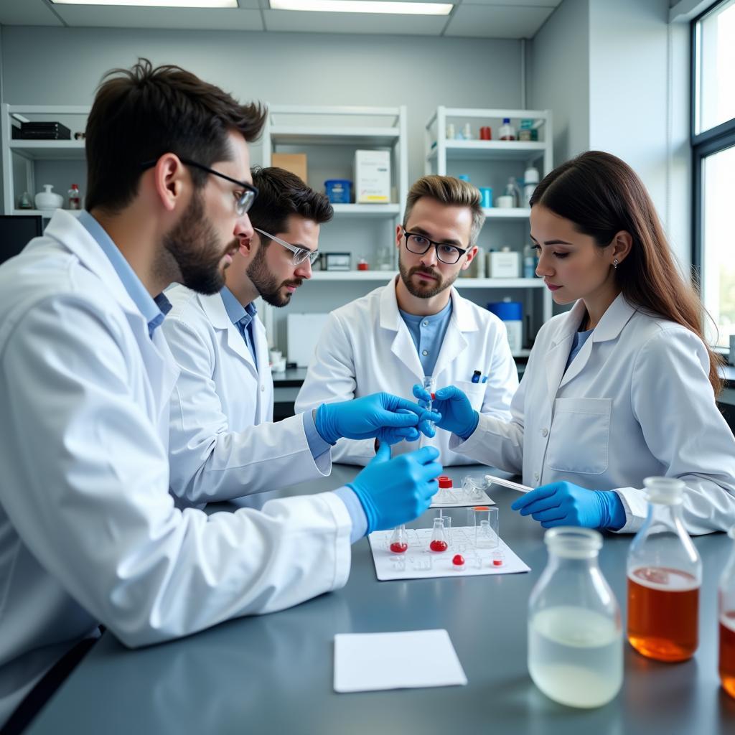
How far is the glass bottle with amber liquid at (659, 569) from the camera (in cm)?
70.6
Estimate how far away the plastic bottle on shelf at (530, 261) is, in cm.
365.2
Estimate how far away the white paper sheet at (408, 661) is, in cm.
74.6
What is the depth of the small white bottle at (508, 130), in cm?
352.9
